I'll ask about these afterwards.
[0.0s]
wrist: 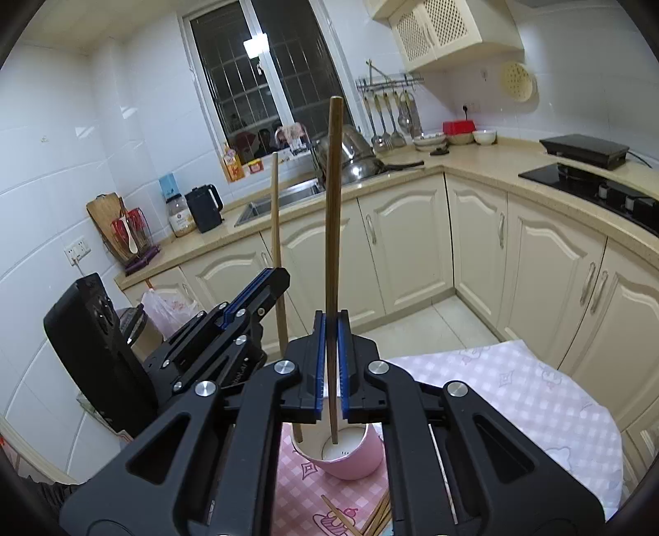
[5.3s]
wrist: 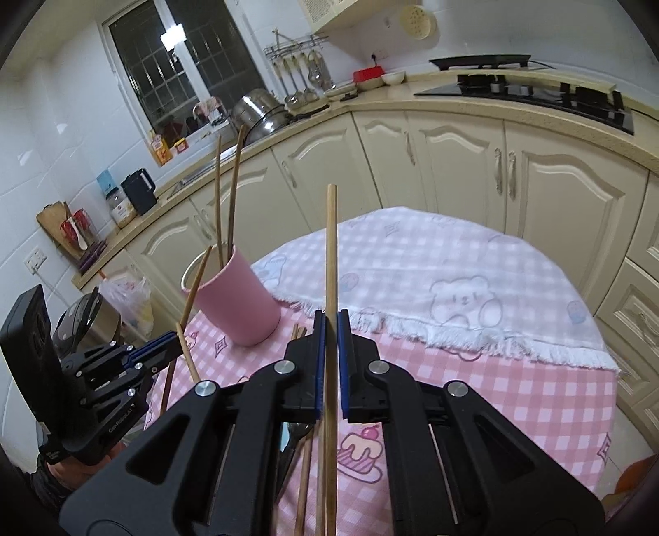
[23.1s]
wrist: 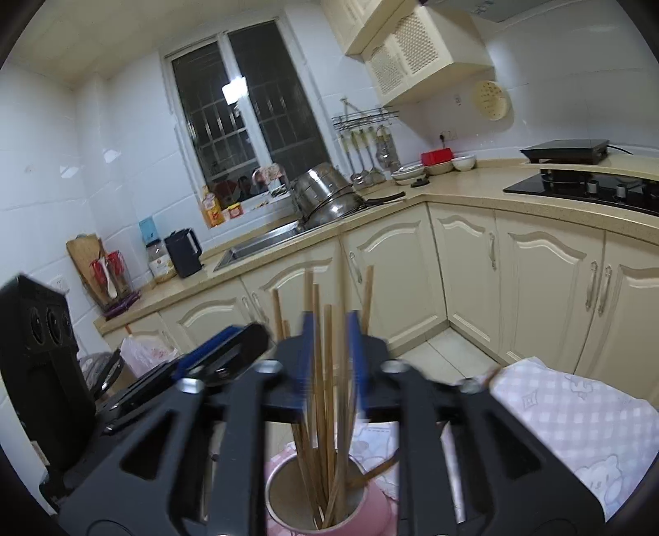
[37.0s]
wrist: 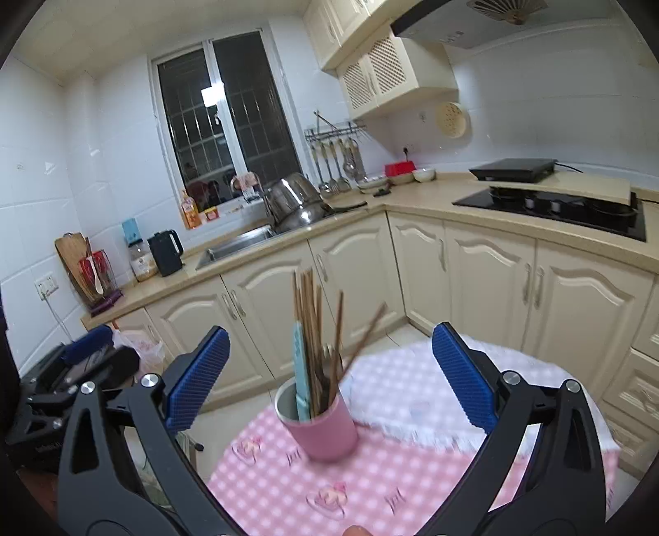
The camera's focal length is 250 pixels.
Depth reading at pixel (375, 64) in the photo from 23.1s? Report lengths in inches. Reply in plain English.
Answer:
Around 50.2 inches.
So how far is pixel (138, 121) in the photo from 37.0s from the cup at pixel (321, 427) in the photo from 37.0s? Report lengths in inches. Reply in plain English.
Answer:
Just about 73.4 inches.
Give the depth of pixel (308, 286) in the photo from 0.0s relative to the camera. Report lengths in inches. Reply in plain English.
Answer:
Close to 45.9 inches.
